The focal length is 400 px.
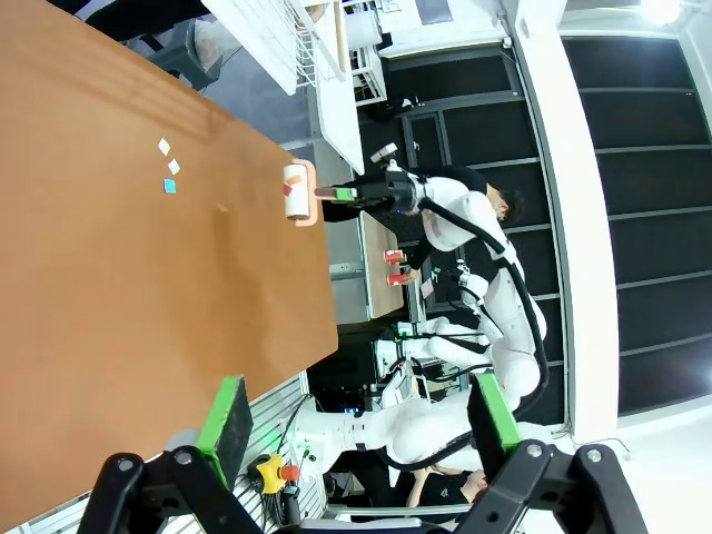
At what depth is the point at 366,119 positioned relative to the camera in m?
4.181

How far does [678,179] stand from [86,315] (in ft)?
15.448

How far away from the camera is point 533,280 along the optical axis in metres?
3.799

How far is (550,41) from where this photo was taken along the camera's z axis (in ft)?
11.077

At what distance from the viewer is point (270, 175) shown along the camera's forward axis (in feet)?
3.138

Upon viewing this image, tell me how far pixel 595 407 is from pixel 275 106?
408.2 cm

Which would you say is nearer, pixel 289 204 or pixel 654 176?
pixel 289 204

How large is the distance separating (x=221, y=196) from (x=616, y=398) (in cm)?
420.7

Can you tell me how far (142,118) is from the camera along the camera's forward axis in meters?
0.515

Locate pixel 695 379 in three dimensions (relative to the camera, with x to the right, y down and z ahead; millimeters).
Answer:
(3781, 1189, 3212)

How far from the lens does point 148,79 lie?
52.6 cm

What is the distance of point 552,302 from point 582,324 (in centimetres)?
39.8

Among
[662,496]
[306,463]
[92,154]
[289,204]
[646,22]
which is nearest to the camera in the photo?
[92,154]

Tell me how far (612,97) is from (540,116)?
89.3 centimetres

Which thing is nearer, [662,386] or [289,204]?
[289,204]

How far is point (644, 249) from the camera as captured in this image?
3.321 m

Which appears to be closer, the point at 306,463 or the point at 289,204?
the point at 289,204

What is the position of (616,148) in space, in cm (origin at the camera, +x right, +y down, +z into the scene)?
(262.7, -125.2, 333.1)

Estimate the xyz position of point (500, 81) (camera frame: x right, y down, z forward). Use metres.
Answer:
(1.542, -2.043, 3.793)

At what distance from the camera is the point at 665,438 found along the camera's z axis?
306.0cm

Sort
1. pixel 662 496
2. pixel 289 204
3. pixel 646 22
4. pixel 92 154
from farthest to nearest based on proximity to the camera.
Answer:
1. pixel 646 22
2. pixel 662 496
3. pixel 289 204
4. pixel 92 154

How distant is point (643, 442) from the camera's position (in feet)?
10.395

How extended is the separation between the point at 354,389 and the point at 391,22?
259.8cm
